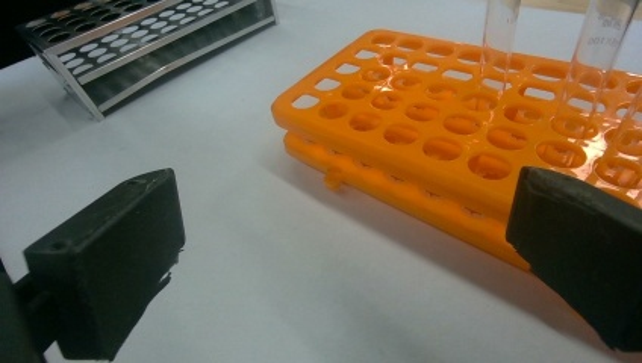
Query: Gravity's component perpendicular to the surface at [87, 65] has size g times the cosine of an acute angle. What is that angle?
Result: 12 degrees.
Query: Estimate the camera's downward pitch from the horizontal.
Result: 47 degrees.
